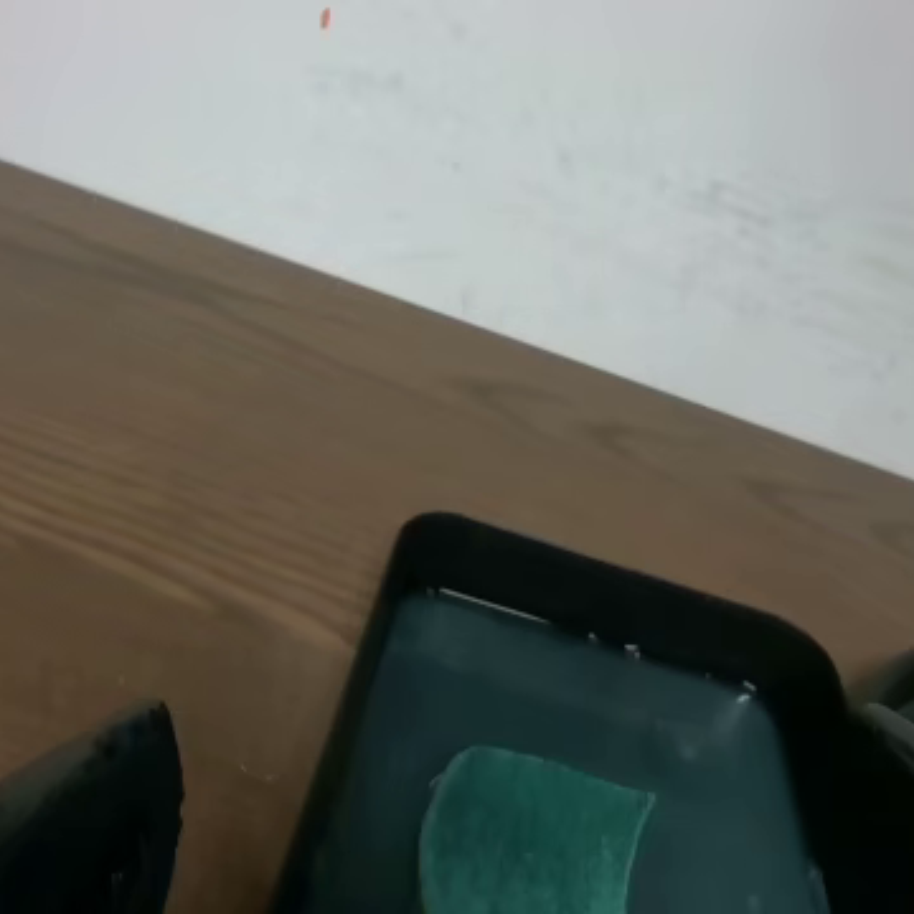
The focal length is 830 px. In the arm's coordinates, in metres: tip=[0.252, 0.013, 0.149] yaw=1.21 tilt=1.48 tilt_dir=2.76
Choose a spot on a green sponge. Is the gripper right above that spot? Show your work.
Green sponge: at (529, 841)
Going straight down, the gripper lands: below the image
Offset right in the image ~ 0.052 m
Offset up in the image ~ 0.083 m
Image right, in the arm's axes = (cos(yaw), sin(yaw)) = (cos(1.21), sin(1.21)) = (0.353, 0.936)
Image up, in the arm's axes = (-sin(yaw), cos(yaw)) = (-0.936, 0.353)
Move = offset right * image right + offset up * image up = 0.052 * (0.353, 0.936) + 0.083 * (-0.936, 0.353) = (-0.059, 0.078) m
Goal = tip + move = (0.252, 0.013) + (-0.059, 0.078) = (0.193, 0.091) m
Distance to move = sqrt((-0.059)**2 + 0.078**2) = 0.098 m
Lined up (within 0.02 m)? 0.098 >= 0.02, so no
